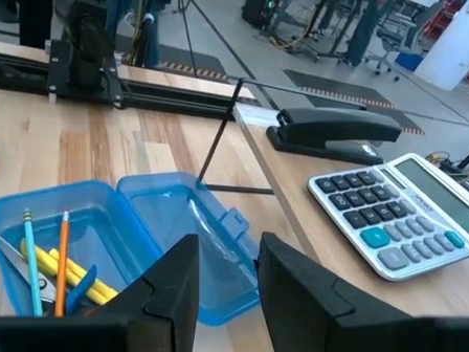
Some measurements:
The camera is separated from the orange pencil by 39.2 cm.
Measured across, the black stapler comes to 5.7 cm.
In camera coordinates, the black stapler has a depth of 37.8 cm.
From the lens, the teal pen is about 37.2 cm away.
